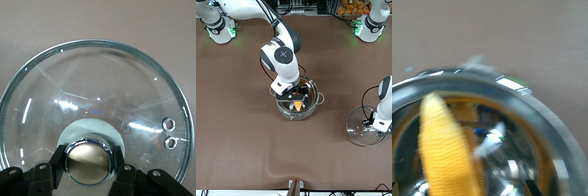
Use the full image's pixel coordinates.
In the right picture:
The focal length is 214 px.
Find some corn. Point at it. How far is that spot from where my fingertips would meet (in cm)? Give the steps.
Where the fingertips would meet: at (462, 184), depth: about 16.4 cm
Corn: at (450, 172), depth: about 18.6 cm
Forward = object depth - fingertip depth = 18.6 - 16.4 = 2.2 cm
Right of the fingertips: about -1.2 cm
Down from the fingertips: about -0.3 cm
Total distance = sqrt(forward^2 + right^2 + down^2) = sqrt(2.2^2 + (-1.2)^2 + (-0.3)^2) = 2.5 cm
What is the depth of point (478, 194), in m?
0.198
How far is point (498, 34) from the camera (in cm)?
29.0
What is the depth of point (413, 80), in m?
0.187
